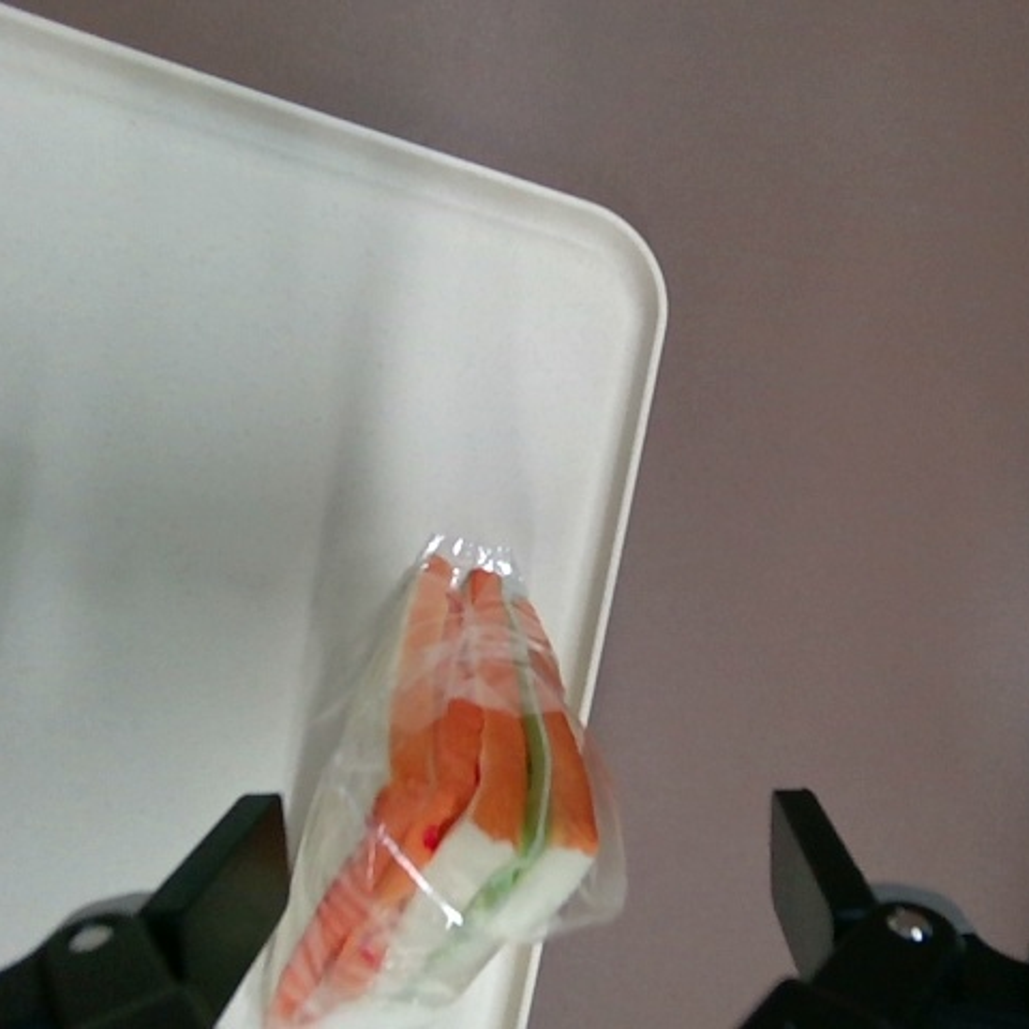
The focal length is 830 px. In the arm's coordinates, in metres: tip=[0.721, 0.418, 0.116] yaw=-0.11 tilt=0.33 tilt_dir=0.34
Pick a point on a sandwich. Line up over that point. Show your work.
Sandwich: at (472, 804)
Where the gripper would land: (512, 765)
Error right in the image ~ -0.008 m
Error up in the image ~ -0.007 m
Image right, in the arm's axes = (cos(yaw), sin(yaw)) = (cos(-0.11), sin(-0.11)) = (0.994, -0.110)
Image up, in the arm's axes = (-sin(yaw), cos(yaw)) = (0.110, 0.994)
Move = error right * image right + error up * image up = -0.008 * (0.994, -0.110) + (-0.007) * (0.110, 0.994) = (-0.009, -0.006) m
Target = tip + move = (0.721, 0.418) + (-0.009, -0.006) = (0.712, 0.412) m
Distance to move = sqrt((-0.009)**2 + (-0.006)**2) = 0.011 m
Lined up to begin with (within 0.02 m)? 0.011 < 0.02, so yes
